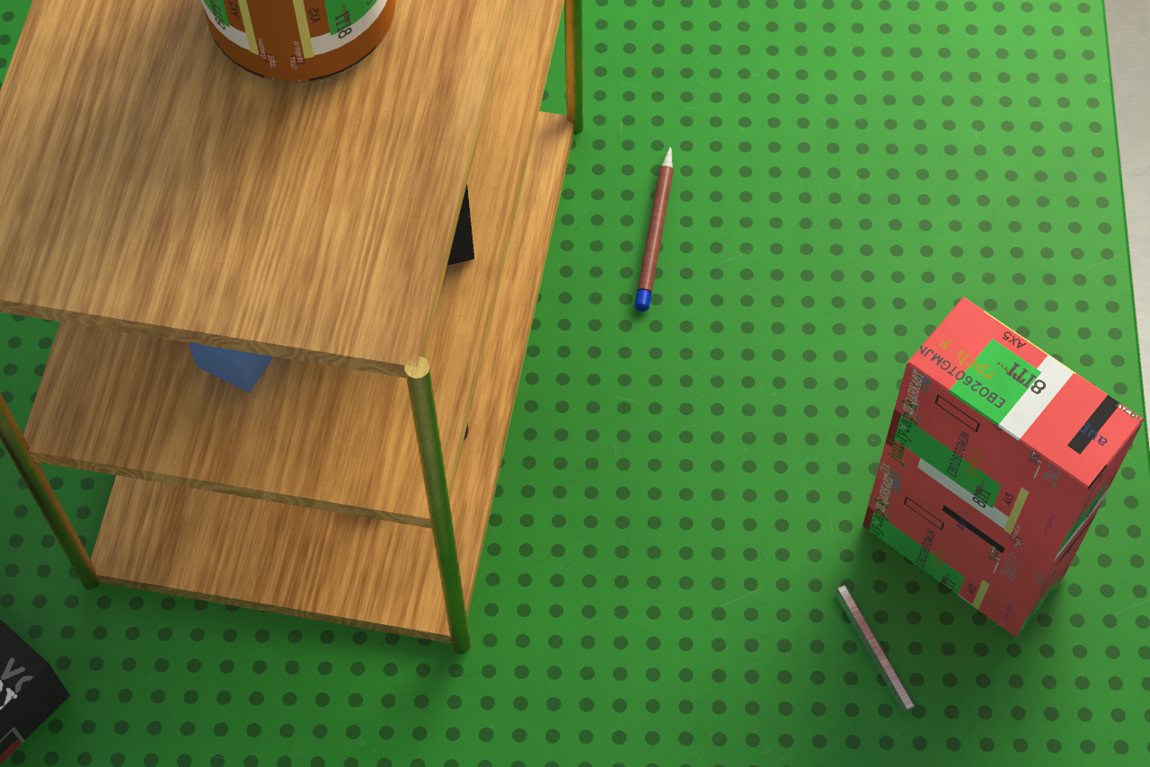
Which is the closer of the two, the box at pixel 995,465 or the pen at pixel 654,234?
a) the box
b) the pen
a
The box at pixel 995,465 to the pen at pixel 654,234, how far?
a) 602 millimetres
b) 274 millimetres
b
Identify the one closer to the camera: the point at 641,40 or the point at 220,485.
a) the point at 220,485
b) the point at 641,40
a
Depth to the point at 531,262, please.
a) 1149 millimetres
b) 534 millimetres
a
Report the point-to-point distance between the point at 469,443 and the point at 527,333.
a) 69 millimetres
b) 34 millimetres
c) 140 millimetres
a
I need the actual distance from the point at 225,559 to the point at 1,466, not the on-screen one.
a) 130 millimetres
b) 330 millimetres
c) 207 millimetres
a
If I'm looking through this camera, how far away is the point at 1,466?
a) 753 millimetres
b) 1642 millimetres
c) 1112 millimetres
c
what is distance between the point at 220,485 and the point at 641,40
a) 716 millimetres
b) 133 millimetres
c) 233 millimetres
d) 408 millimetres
d
